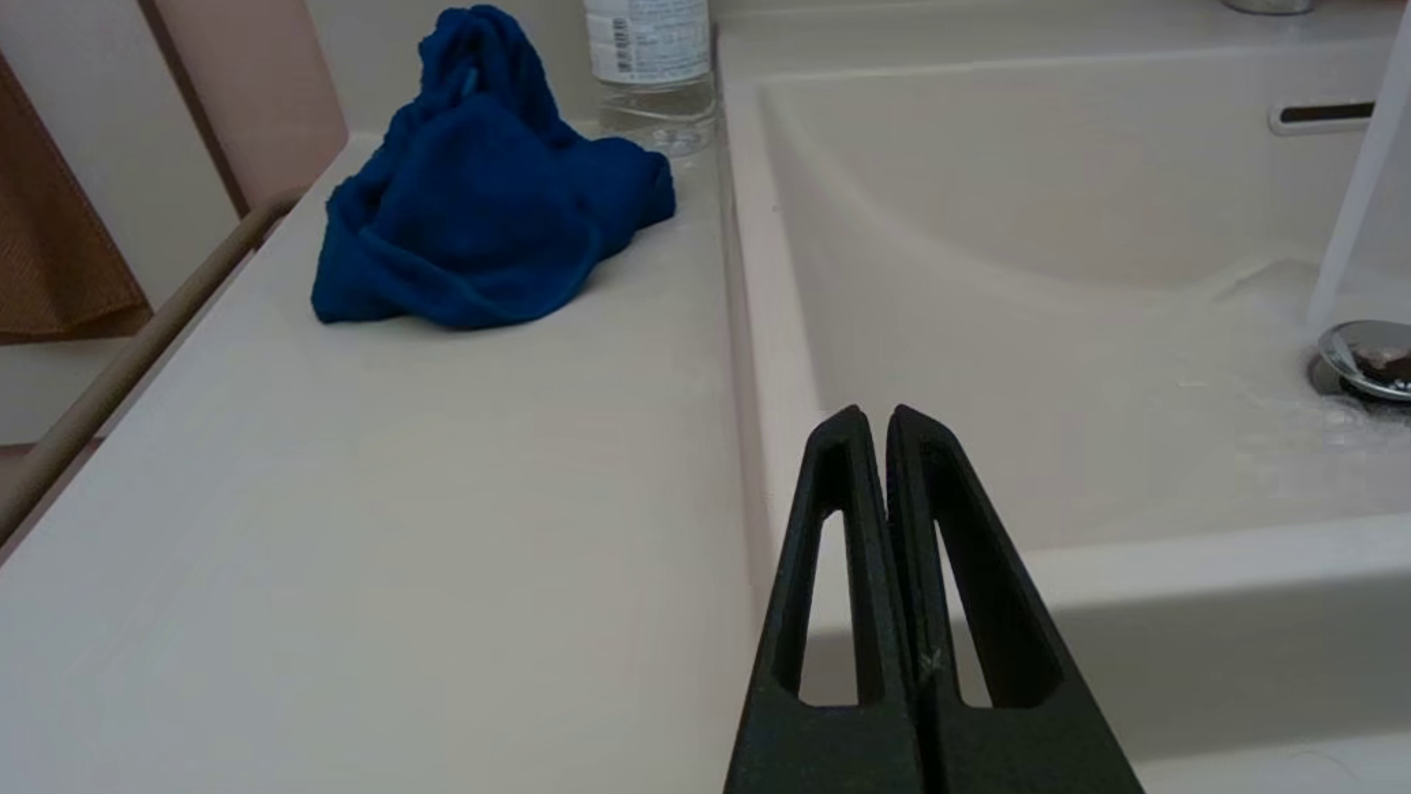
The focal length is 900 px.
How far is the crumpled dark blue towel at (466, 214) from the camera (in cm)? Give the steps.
True size ≈ 9.3 cm
Edges: (384, 139), (565, 305)
Apparent size = √((565 − 384)² + (305 − 139)²) = 246 px
Distance from the camera = focal length × true size / apparent size = 900 × 9.3 / 246 = 34.0 cm
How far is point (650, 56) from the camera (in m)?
0.456
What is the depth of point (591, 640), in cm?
23.2
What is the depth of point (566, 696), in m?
0.219
